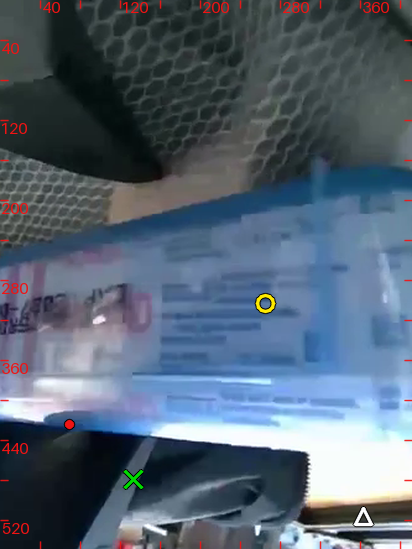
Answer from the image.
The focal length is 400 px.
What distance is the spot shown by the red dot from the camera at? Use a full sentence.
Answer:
Seen from the camera, the spot shown by the red dot lies at a depth of 0.084 m.
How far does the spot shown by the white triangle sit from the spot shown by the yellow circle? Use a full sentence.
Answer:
Going straight from the spot shown by the yellow circle to the spot shown by the white triangle covers 0.498 m.
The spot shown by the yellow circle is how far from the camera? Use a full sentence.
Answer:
Looking through the camera, the spot shown by the yellow circle is about 0.068 m away.
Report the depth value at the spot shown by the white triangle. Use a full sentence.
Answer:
Relative to the camera, the spot shown by the white triangle sits at a depth of 0.451 m.
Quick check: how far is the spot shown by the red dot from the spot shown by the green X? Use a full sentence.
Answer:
In the real scene, the spot shown by the red dot and the spot shown by the green X are separated by 0.019 m, point to point.
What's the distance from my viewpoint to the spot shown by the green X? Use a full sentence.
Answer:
Relative to the camera, the spot shown by the green X sits at a depth of 0.089 m.
